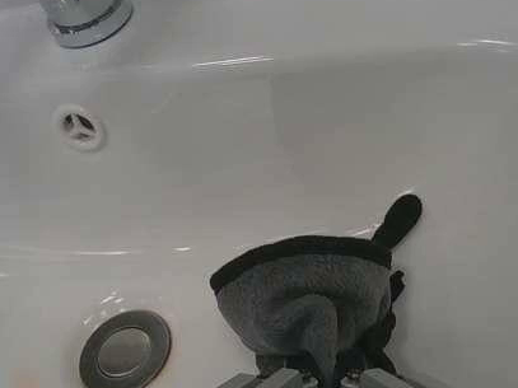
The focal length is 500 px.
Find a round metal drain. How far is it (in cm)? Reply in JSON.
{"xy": [124, 354], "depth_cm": 30.5}
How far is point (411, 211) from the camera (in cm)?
26.6
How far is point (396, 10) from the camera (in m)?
0.243
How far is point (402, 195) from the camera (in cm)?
27.1
